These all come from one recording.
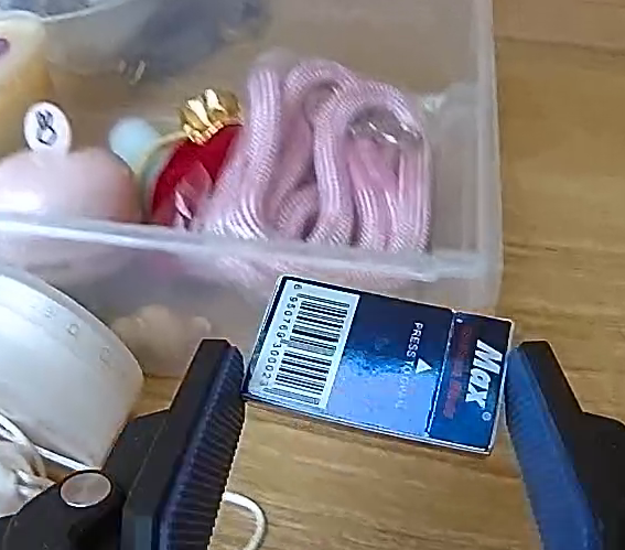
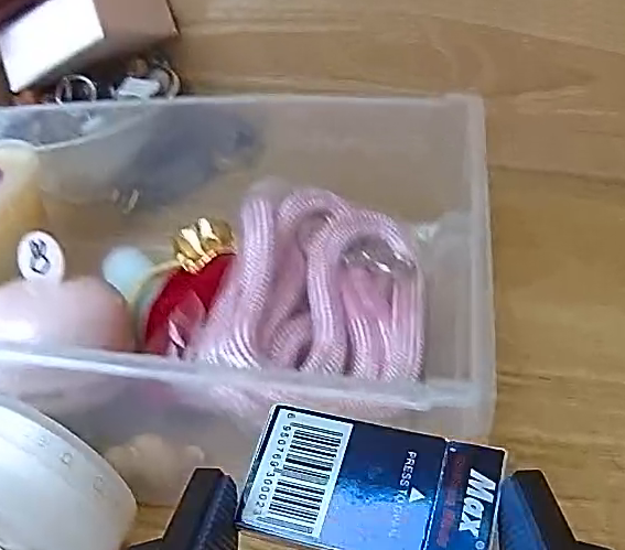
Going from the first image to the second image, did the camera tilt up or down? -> up
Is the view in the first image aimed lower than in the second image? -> yes
